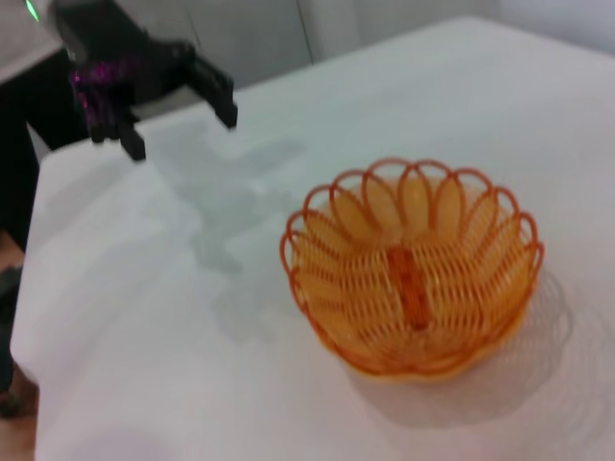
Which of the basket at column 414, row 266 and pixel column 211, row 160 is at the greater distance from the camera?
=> Pixel column 211, row 160 is deeper.
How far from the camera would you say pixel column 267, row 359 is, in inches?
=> I'd estimate 13.9in.
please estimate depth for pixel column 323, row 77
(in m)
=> Its depth is about 0.742m.
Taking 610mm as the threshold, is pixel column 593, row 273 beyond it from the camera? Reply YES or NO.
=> NO.
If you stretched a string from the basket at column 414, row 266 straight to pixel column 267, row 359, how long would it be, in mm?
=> 105mm
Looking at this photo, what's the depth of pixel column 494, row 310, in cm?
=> 31.4cm.
